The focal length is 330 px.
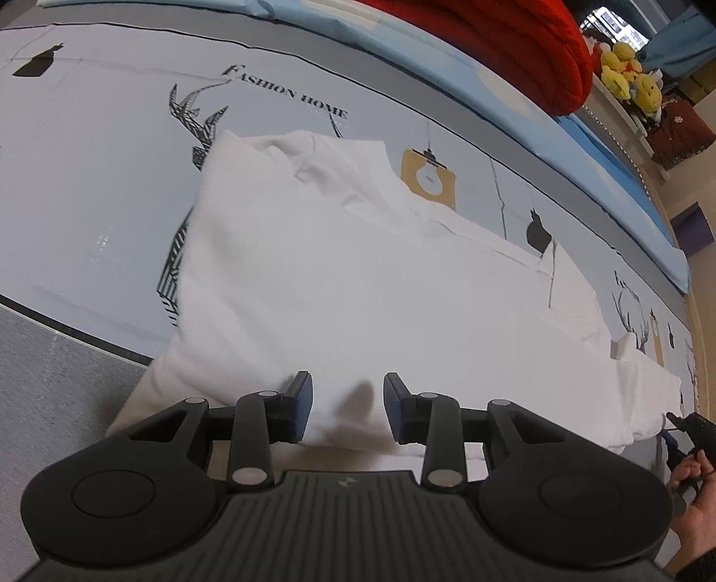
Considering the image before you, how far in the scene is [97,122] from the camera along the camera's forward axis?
174 millimetres

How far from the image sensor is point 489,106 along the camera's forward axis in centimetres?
39.3

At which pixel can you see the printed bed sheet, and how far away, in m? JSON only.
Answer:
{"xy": [89, 179], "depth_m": 0.162}

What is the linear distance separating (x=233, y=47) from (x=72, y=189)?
0.22 meters

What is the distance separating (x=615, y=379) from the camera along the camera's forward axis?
12.70 inches

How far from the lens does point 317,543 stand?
43mm

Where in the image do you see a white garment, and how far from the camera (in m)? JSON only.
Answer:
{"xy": [358, 277], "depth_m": 0.218}

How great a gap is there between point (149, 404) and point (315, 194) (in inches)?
6.72

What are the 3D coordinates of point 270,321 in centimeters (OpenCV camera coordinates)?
(-4.4, 1.2, 18.1)

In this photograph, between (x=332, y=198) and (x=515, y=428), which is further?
(x=332, y=198)

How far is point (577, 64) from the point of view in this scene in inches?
15.36

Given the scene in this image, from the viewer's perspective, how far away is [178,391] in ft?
0.48

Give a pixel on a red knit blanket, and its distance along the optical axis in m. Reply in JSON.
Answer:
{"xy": [515, 45], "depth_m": 0.411}

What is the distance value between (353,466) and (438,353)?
0.318 feet

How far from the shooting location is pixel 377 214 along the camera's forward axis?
244 millimetres

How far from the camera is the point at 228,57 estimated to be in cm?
24.6

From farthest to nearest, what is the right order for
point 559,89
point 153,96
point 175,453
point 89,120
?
point 559,89
point 153,96
point 89,120
point 175,453

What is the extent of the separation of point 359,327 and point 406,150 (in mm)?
184

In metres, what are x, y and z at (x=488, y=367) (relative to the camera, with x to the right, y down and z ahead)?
(0.107, 0.052, 0.237)

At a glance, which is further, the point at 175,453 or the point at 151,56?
the point at 151,56
